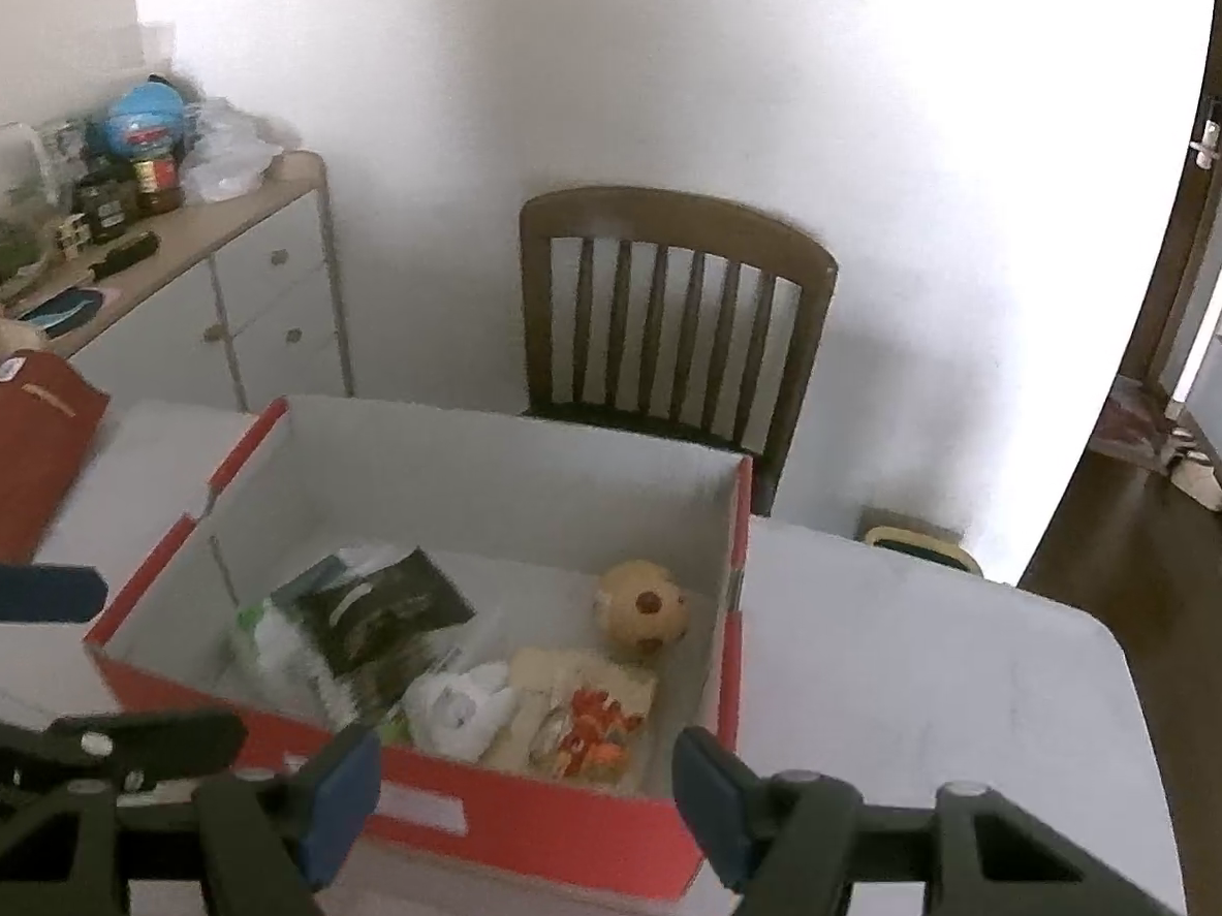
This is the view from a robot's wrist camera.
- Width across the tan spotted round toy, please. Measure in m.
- 0.046 m
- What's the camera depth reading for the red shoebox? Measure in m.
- 0.458 m
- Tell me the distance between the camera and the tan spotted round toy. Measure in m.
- 0.390 m
